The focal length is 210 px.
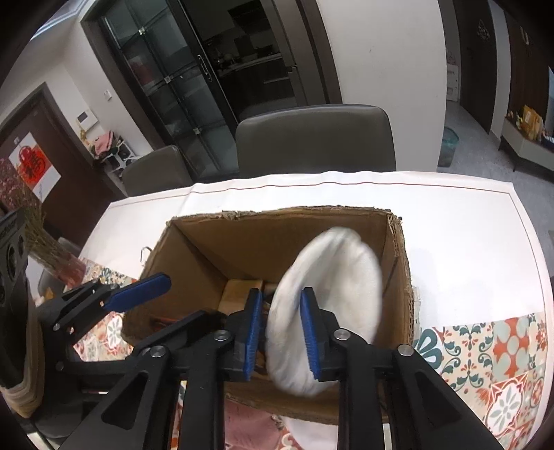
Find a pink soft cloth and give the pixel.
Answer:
(253, 429)

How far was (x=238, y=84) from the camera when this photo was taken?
259.1cm

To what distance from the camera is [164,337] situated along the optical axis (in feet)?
0.31

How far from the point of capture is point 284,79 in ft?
7.88

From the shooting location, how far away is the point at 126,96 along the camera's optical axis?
1.08 meters

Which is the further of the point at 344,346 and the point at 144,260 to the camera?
the point at 144,260

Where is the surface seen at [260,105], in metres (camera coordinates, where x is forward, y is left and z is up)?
(2.807, 0.308, 2.039)

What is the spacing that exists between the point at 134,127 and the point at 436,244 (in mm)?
2067

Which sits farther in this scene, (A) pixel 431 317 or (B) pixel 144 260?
(B) pixel 144 260

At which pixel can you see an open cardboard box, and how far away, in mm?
[277,228], 194 mm

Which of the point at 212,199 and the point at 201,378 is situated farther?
the point at 212,199

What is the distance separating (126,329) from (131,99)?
1.88 meters

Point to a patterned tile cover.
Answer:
[495,363]

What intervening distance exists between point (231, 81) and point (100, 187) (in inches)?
93.67

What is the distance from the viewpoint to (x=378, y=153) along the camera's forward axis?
1.252 ft

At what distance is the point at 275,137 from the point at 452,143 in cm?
141.6

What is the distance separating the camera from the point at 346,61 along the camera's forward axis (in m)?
0.72

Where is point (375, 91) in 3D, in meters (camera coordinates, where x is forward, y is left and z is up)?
(0.816, -0.482, 0.747)

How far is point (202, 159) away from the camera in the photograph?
67.14 inches

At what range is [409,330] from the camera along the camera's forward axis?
0.315ft
